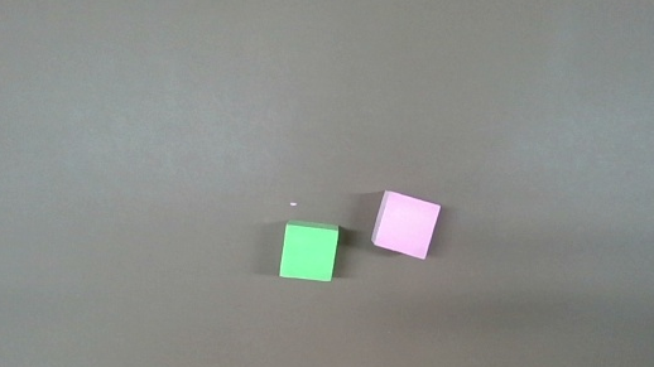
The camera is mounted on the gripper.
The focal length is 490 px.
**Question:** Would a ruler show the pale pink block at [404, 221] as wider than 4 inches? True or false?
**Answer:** false

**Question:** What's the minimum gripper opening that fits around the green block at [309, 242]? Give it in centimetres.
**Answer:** It measures about 5.8 centimetres.

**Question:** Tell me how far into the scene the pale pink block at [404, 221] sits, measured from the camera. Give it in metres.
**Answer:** Approximately 0.545 metres.

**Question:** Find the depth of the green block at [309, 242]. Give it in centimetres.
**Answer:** Estimated at 55.1 centimetres.

